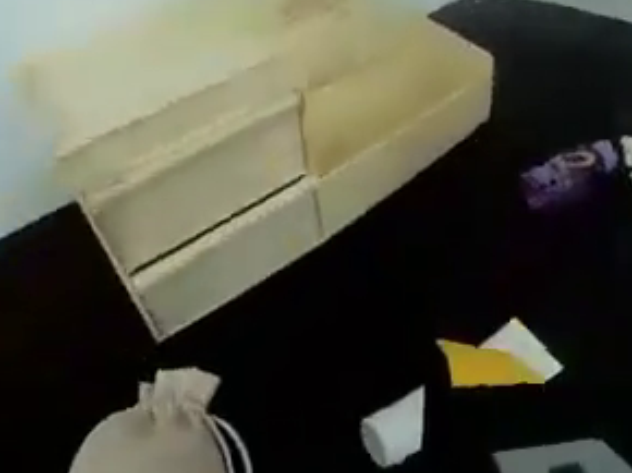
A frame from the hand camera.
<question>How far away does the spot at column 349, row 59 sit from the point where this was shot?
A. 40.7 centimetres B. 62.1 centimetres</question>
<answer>A. 40.7 centimetres</answer>
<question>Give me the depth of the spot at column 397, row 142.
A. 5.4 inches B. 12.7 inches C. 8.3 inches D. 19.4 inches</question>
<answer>B. 12.7 inches</answer>
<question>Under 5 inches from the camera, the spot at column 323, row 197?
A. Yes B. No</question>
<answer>B. No</answer>
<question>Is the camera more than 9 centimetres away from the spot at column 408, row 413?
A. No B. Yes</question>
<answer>B. Yes</answer>
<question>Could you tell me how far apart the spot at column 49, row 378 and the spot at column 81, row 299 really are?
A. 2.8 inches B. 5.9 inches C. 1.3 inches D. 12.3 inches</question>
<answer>A. 2.8 inches</answer>
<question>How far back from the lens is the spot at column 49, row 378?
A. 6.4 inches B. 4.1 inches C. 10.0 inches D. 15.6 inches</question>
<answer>C. 10.0 inches</answer>
